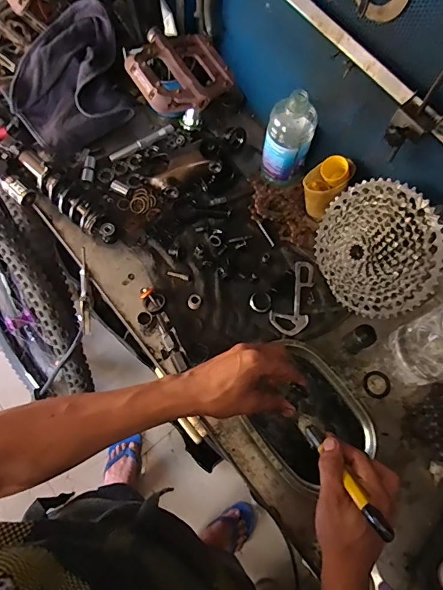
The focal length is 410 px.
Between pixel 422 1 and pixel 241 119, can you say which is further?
pixel 241 119

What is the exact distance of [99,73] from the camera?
0.701 m

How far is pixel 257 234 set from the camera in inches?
26.87

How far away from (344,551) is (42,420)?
0.325 m

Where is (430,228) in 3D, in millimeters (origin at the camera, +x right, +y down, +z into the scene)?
(272, -87, 527)

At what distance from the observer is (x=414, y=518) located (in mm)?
548

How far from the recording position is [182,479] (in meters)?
1.295

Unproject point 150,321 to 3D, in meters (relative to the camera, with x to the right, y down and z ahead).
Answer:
(-0.105, 0.040, 0.602)

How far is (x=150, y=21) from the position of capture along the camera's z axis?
458 millimetres

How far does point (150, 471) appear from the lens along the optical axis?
1.318m

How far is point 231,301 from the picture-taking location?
2.095 ft

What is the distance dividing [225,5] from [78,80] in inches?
10.81

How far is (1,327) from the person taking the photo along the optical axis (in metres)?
1.375

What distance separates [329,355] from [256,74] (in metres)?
0.486

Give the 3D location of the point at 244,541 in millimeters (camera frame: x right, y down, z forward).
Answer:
(69, 758, 1245)

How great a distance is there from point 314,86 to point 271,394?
1.469 feet

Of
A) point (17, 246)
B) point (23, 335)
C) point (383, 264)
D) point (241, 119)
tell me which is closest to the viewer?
point (383, 264)

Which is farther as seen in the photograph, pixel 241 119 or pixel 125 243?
pixel 241 119

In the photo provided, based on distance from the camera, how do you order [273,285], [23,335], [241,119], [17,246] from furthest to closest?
[23,335]
[17,246]
[241,119]
[273,285]

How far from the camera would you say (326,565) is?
0.409 metres

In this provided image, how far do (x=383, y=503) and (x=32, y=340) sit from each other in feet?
3.880

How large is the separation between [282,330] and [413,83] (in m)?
0.365

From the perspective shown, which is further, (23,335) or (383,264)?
(23,335)
